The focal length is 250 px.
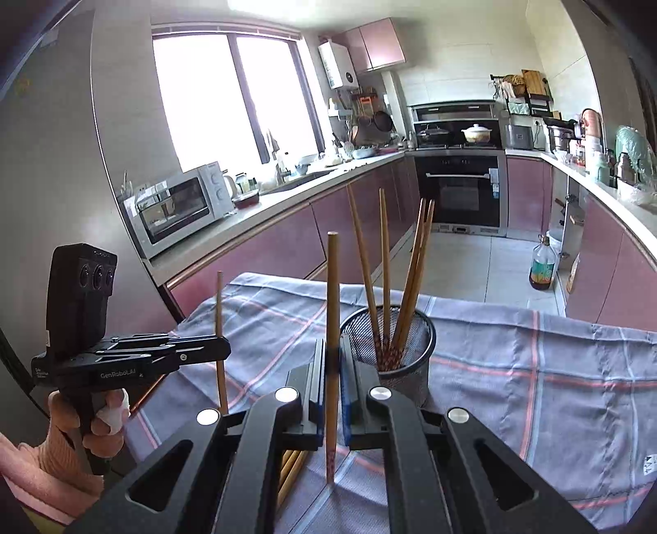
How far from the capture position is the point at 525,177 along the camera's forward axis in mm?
1442

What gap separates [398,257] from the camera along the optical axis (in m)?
2.003

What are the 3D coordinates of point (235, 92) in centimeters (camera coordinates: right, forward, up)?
(-67.5, 132.3, 137.7)

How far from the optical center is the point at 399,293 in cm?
39.9

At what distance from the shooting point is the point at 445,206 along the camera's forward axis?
6.774 feet

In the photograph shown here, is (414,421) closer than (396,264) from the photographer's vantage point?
Yes

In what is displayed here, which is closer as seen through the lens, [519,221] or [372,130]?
[519,221]

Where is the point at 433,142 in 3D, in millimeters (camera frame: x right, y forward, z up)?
(932, 1867, 1280)

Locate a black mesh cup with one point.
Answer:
(405, 362)

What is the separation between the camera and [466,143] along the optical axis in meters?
1.747

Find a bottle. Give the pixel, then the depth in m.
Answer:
(543, 269), 1.153 m

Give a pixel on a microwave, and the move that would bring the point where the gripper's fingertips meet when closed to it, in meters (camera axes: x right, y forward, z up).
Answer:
[181,210], offset (-0.578, 0.695, 0.326)

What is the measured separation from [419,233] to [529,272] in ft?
5.415

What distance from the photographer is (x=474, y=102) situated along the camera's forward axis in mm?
1645

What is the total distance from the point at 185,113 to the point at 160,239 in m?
0.948

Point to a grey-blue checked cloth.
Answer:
(534, 394)

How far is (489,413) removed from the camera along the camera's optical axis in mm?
199

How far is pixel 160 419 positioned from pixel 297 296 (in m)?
0.333

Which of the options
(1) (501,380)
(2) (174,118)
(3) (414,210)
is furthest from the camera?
(3) (414,210)

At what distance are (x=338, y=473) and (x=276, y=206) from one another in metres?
0.941

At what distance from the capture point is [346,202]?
1.356m
